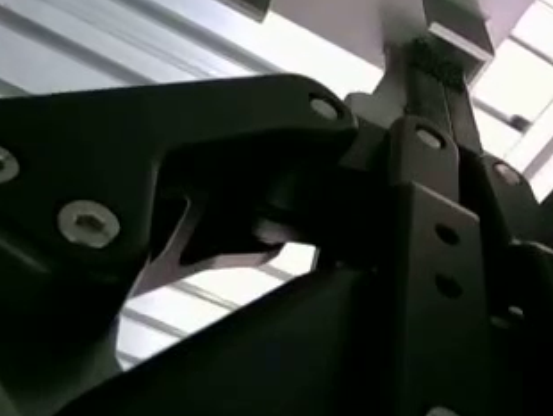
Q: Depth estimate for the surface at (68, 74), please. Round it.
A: 0.37 m
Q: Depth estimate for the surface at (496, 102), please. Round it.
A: 0.35 m
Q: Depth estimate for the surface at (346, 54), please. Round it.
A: 0.34 m
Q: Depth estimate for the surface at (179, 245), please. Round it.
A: 0.11 m
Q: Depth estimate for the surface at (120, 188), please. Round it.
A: 0.08 m
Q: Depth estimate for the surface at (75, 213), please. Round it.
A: 0.08 m
